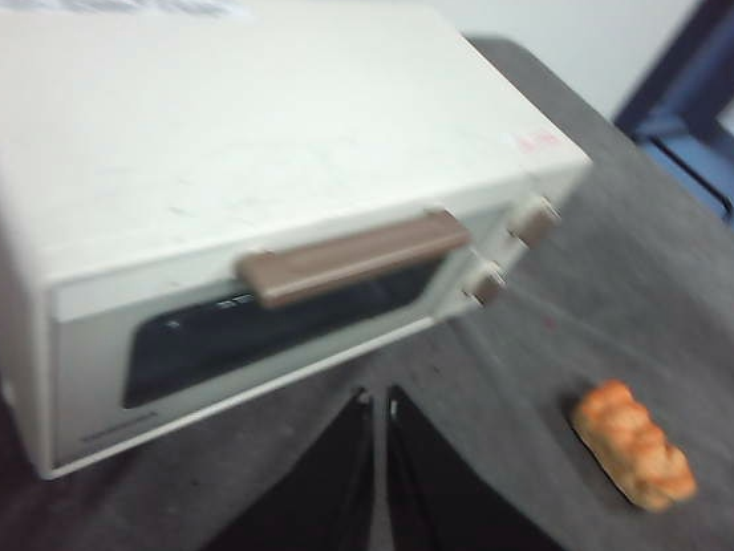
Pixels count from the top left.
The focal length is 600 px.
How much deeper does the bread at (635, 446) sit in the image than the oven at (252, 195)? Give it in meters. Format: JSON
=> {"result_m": 0.199}
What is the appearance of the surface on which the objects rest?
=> The objects rest on a dark grey surface.
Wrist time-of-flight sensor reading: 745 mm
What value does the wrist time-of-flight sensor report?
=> 745 mm
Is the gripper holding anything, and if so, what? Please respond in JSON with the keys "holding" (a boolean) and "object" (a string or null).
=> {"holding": false, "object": null}
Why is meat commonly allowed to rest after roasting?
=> Resting allows the juices to redistribute, so that less liquid is lost when the meat is carved.
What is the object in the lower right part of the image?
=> It is a small, golden-orange loaf that resembles braided bread.
